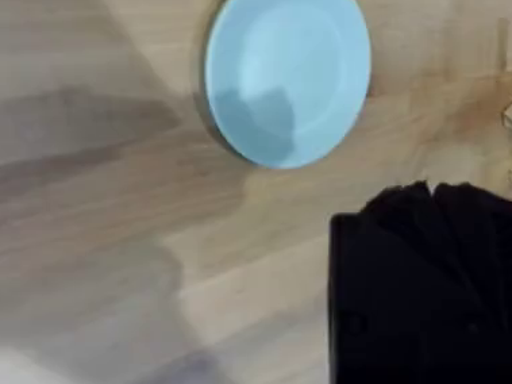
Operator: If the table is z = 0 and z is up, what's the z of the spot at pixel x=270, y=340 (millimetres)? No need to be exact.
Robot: Its height is 0 mm.
